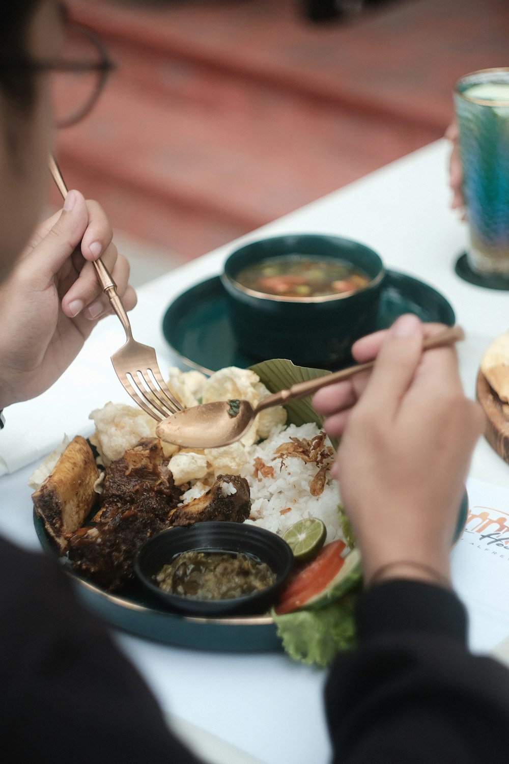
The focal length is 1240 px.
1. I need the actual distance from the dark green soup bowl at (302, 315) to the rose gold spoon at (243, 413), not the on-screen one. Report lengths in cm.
19.8 cm
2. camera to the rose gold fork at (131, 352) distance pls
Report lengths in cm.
82.1 cm
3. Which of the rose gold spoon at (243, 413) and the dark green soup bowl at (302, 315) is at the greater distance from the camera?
the dark green soup bowl
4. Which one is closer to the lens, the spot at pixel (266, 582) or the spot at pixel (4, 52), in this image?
the spot at pixel (4, 52)
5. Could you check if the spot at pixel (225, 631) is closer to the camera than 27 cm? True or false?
false
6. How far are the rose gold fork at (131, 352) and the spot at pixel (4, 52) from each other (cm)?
29.1 cm
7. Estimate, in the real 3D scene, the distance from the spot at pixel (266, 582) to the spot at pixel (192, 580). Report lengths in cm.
4.2 cm
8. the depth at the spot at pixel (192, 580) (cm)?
69.2 cm
